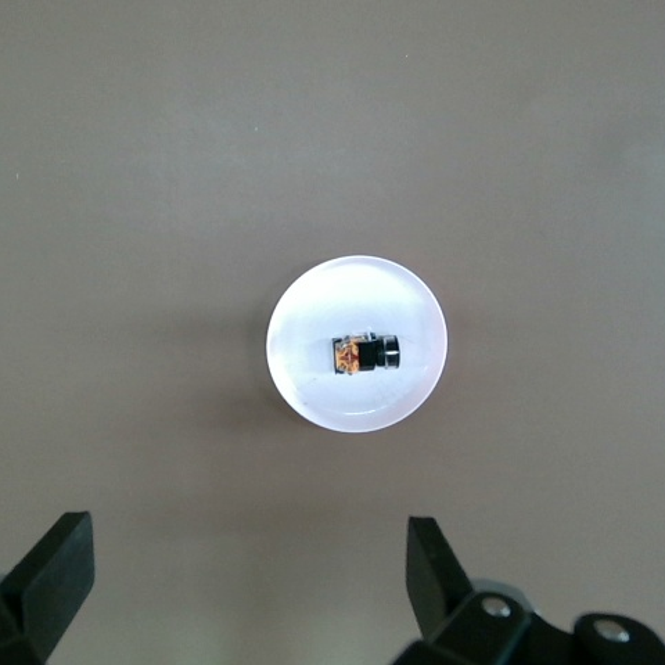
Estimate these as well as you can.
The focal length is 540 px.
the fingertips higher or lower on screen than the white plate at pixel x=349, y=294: Lower.
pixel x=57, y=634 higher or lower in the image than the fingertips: Lower.
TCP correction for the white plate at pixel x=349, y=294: Right: 7.6 cm / up: 5.6 cm.
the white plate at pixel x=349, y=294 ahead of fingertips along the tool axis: 40.0 cm.
